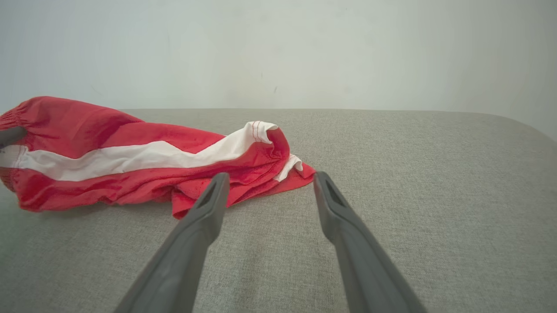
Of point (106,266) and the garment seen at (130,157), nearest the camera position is point (106,266).
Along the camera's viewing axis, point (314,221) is 19.1 centimetres out.
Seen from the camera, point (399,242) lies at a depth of 17.2 centimetres.
